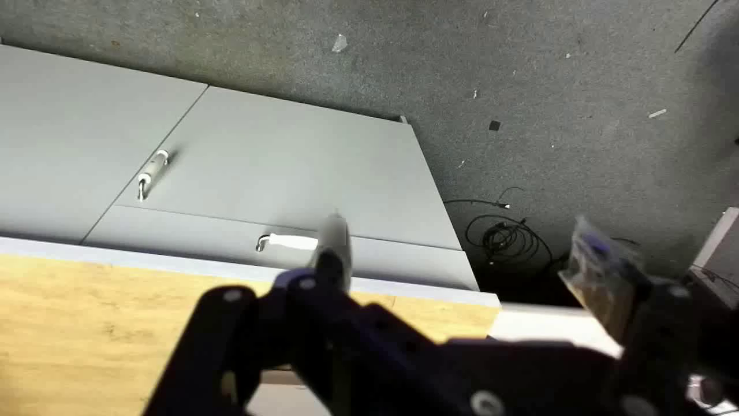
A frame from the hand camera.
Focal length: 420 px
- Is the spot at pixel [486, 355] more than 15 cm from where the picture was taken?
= no
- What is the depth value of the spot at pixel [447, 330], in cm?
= 62.9
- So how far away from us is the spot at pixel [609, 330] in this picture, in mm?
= 134
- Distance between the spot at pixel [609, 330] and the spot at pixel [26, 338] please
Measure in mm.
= 679
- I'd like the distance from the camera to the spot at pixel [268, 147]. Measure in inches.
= 33.2
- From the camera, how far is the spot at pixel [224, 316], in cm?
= 9.9
